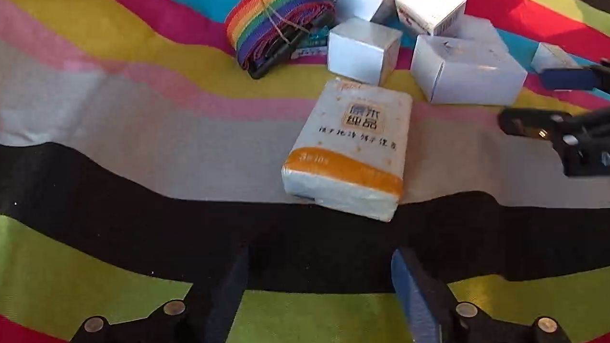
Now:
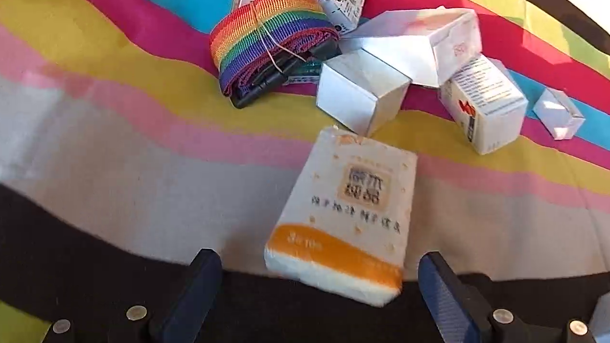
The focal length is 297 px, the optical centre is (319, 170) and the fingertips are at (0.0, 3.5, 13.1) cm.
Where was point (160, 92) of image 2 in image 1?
[186, 71]
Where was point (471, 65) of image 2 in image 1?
[461, 25]
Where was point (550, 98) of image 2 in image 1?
[545, 52]
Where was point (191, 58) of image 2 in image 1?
[210, 43]
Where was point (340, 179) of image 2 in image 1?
[342, 113]
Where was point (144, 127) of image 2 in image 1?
[174, 97]
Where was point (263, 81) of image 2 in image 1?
[274, 52]
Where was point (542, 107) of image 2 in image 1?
[537, 60]
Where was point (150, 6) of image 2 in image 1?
[169, 3]
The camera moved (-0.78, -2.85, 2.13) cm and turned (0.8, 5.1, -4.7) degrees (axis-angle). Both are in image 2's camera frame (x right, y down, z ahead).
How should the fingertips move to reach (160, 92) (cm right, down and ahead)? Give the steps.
Same point in image 1: (186, 71)
Lens distortion: too large to triangulate
Depth by eye ≈ 15.3 cm
Right of the camera ≈ -9.4 cm
Down from the camera ≈ -4.6 cm
From the fingertips = (right, down, depth) - fingertips = (-9.4, -4.6, 15.3) - (0.0, 3.5, 13.1) = (-9.4, -8.1, 2.2) cm
Between the fingers? no
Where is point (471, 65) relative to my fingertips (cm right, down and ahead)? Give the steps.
Same point in image 1: (461, 25)
Lens distortion: too large to triangulate
Depth by eye ≈ 18.1 cm
Right of the camera ≈ 10.7 cm
Down from the camera ≈ -7.4 cm
From the fingertips = (right, down, depth) - fingertips = (10.7, -7.4, 18.1) - (0.0, 3.5, 13.1) = (10.7, -10.9, 5.0) cm
Between the fingers? no
